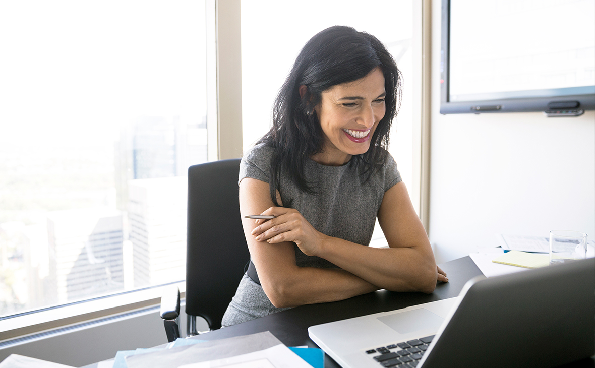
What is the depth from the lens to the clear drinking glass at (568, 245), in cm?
123.6
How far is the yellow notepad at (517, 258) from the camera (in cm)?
132.9
